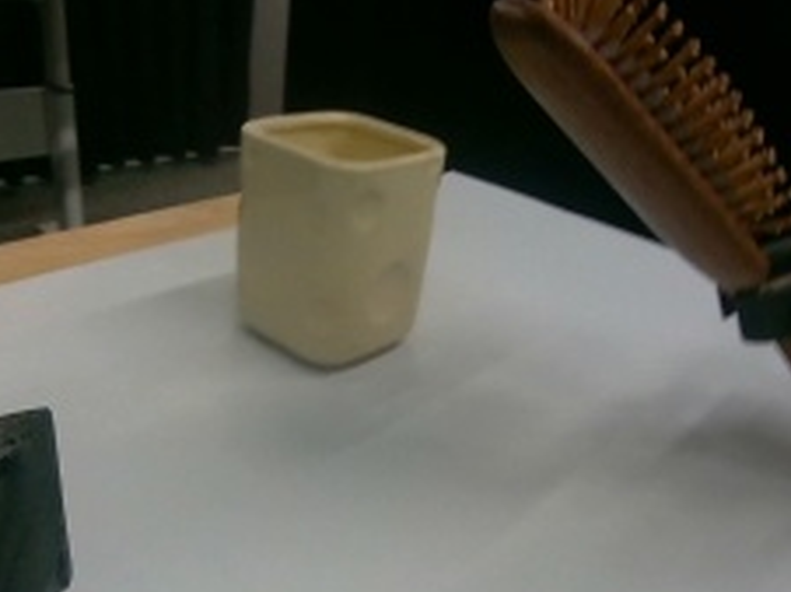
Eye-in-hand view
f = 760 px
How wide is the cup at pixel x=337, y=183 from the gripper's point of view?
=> Around 9.7 cm
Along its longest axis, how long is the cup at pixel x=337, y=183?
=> Around 14.0 cm
